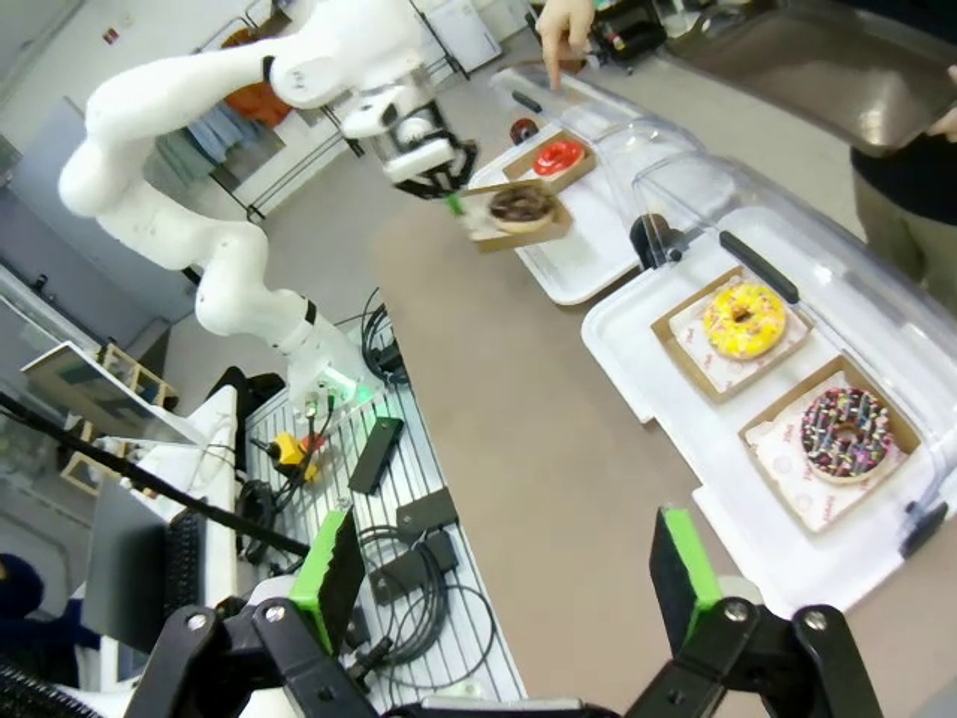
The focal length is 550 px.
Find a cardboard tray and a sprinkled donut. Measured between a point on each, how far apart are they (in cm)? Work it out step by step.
Cardboard tray: pixel (486, 235), depth ≈ 71.0 cm
Sprinkled donut: pixel (845, 427), depth ≈ 42.4 cm
Gap in the image plane ≈ 40.2 cm
Depth gap = 71.0 − 42.4 = 28.6 cm
Total distance = √(gap in the image plane² + depth gap²) = √(40.2² + 28.6²) = 49.3 cm
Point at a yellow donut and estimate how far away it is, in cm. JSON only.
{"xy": [745, 320], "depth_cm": 54.9}
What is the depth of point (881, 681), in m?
0.319
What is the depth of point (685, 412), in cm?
55.9
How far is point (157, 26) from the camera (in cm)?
277.9
